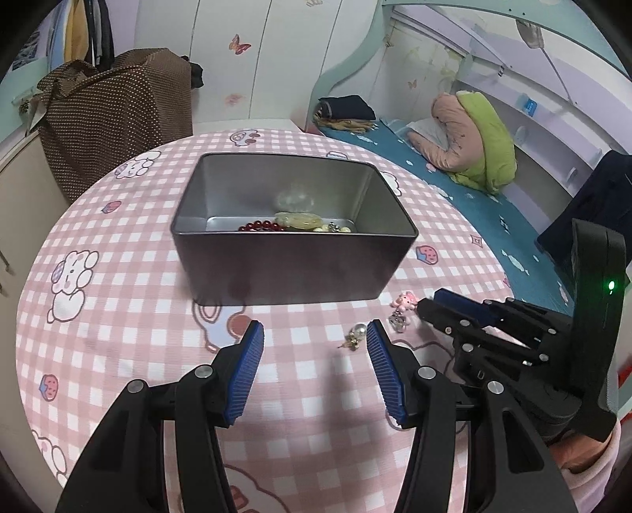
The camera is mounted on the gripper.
Question: distance camera point x=424, y=148
Answer in a sentence.
Answer: The camera is separated from point x=424, y=148 by 126.7 centimeters.

Question: Which would the camera see as farther away: point x=476, y=256 or point x=395, y=137? Answer in a sentence.
Answer: Of point x=476, y=256 and point x=395, y=137, the one with the larger depth is point x=395, y=137.

Question: Can you estimate how far point x=395, y=137 is from point x=152, y=105? Answer in a sentence.
Answer: The 3D distance between point x=152, y=105 and point x=395, y=137 comes to 141.2 centimeters.

Question: In this picture, how far from the camera is point x=177, y=76? Answer in a sentence.
Answer: From the viewpoint of this photo, point x=177, y=76 is 59.3 centimeters away.

Question: Calculate the distance from point x=476, y=256 to point x=399, y=411. Answer in a sentence.
Answer: The distance separating point x=476, y=256 and point x=399, y=411 is roughly 26.8 centimeters.

